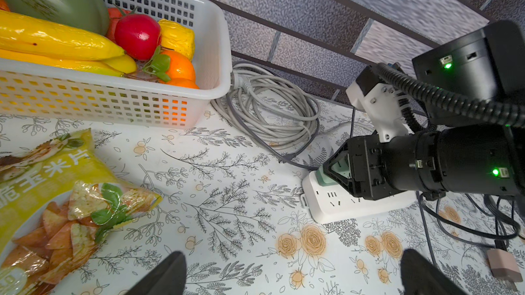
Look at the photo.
Camera-to-snack bag seen at 34,198 range? Round it. Tell me briefly.
The depth is 19 cm.
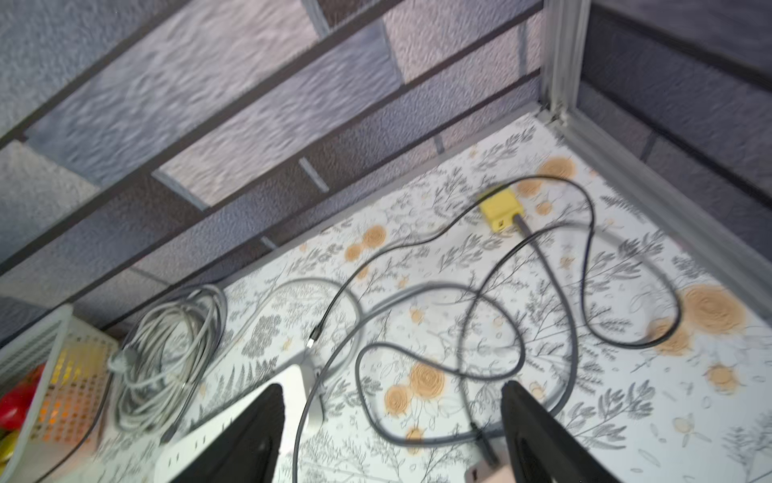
Camera-to-yellow charger seen at 499,208 range? Round it. Tell me briefly.
The depth is 33 cm.
